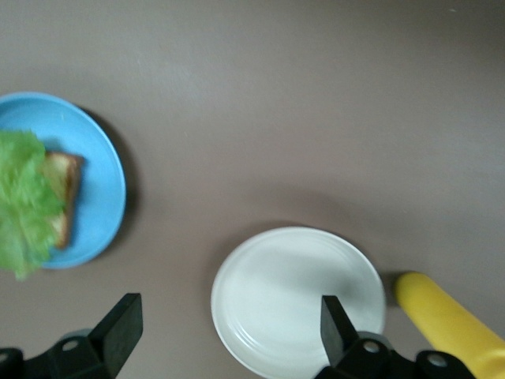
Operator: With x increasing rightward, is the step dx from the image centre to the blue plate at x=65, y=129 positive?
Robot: no
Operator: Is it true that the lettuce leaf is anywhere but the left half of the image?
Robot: no
